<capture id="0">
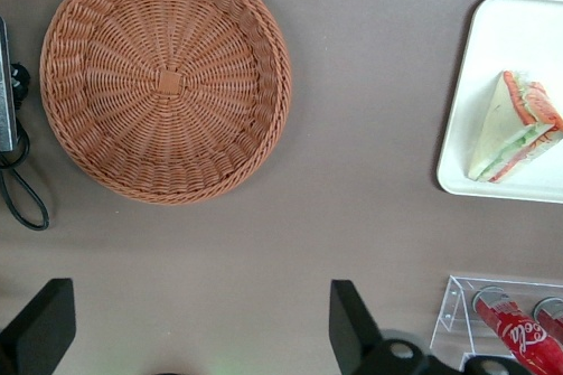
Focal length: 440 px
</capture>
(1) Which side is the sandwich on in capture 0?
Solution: right
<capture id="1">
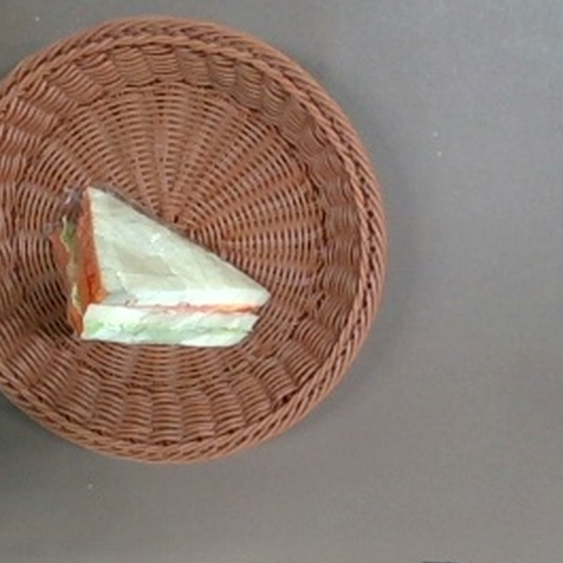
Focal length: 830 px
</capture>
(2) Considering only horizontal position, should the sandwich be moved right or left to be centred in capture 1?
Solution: right
